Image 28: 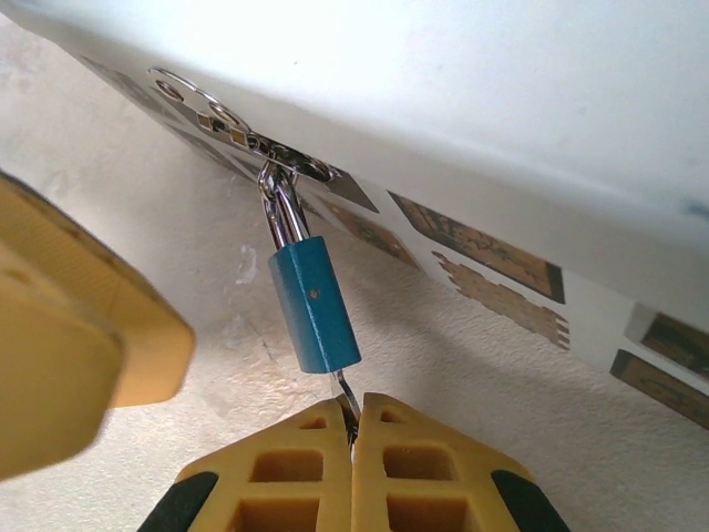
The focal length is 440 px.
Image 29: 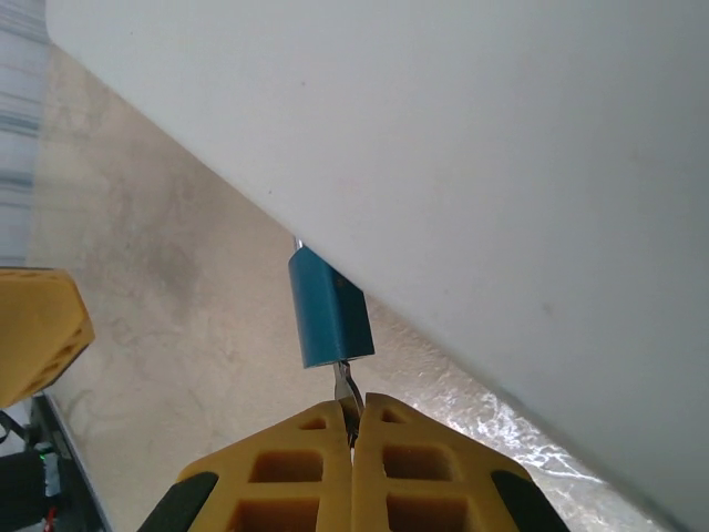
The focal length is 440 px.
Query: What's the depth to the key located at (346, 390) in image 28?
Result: approx. 0.092 meters
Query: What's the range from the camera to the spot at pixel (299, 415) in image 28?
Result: approx. 0.083 meters
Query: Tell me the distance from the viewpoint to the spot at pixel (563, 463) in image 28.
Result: approx. 0.090 meters
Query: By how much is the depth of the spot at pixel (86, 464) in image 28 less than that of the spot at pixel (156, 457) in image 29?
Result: 0.120 meters
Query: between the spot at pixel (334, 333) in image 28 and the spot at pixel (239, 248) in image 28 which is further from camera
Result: the spot at pixel (239, 248) in image 28
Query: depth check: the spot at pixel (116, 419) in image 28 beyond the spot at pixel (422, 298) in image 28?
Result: yes
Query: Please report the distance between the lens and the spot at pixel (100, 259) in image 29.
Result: approx. 0.352 meters
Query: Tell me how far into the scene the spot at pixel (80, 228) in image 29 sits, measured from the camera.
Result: approx. 0.391 meters
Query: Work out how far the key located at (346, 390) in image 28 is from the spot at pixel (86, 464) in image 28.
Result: approx. 0.113 meters
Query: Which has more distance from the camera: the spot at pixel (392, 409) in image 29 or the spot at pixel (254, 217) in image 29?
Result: the spot at pixel (254, 217) in image 29
